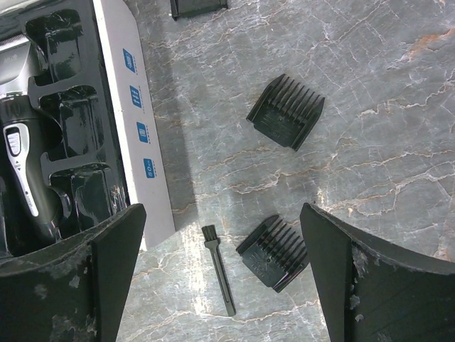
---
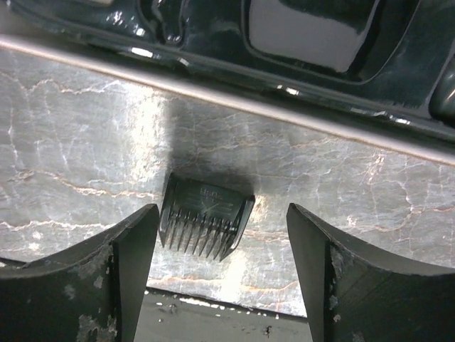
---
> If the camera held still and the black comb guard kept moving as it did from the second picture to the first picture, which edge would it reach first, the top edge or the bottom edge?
the top edge
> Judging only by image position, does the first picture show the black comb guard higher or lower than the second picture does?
higher
